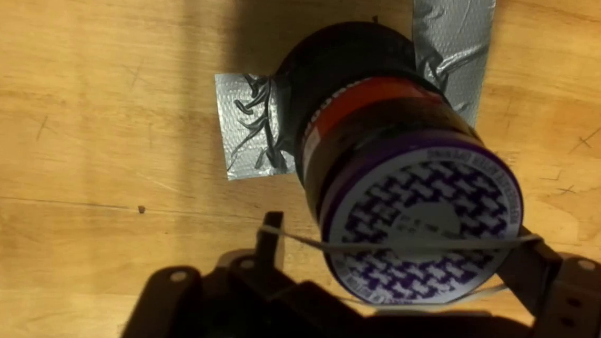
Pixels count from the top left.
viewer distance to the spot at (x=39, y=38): 21.5 cm
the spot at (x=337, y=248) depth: 12.2 cm
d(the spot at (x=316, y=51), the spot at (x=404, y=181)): 12.2 cm
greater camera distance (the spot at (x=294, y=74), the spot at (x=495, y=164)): the spot at (x=294, y=74)
